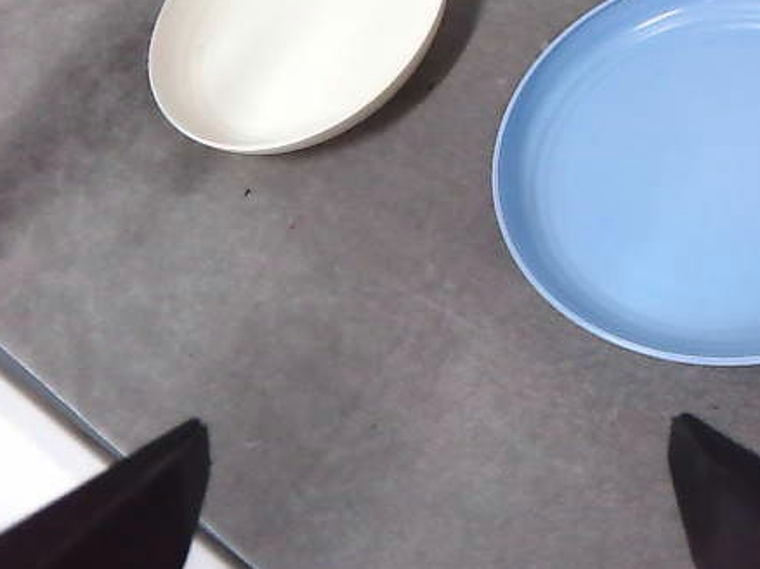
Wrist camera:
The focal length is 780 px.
Straight-line range from the fingertips to the blue plate at (738, 156): 11 in.
From the hand's current position, the white plate at (301, 11) is to the left.
The axial distance from the jaws to the white plate at (301, 11) is 16 in.
